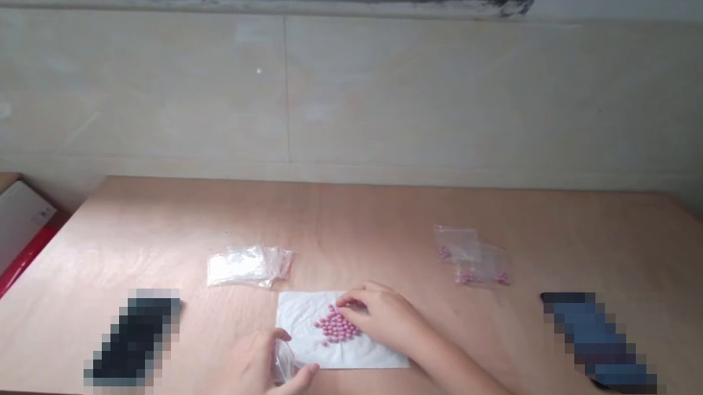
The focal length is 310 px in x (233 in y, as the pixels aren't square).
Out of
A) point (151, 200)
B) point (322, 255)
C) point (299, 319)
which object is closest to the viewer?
point (299, 319)

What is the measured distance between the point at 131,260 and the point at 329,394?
15.98 inches

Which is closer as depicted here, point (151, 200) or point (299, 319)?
point (299, 319)

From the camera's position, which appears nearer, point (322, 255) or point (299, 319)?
point (299, 319)

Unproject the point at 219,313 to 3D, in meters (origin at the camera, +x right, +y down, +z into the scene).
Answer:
(-0.193, 0.227, 0.411)

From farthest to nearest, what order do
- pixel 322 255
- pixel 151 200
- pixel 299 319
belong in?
pixel 151 200 → pixel 322 255 → pixel 299 319

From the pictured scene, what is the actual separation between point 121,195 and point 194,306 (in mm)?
362

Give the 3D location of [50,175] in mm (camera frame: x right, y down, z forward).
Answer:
(-649, -64, 606)

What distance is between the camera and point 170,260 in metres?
0.47

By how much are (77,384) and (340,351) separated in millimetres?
332

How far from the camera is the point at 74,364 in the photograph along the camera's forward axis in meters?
0.32

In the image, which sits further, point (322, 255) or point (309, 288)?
point (322, 255)

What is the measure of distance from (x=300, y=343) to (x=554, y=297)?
38.8cm

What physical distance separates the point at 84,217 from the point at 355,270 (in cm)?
52.3

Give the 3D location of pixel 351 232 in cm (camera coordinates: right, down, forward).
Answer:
(-0.3, 9.0, 57.6)

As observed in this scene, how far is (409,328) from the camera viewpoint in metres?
0.35

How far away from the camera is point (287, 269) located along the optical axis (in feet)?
1.58

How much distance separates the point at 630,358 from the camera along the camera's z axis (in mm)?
410

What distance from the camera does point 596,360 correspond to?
0.41 meters

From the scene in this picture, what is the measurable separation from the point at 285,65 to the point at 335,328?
50.7cm

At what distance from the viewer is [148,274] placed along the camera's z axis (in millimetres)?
447

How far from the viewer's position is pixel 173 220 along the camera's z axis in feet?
1.78

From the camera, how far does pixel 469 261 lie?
541 mm
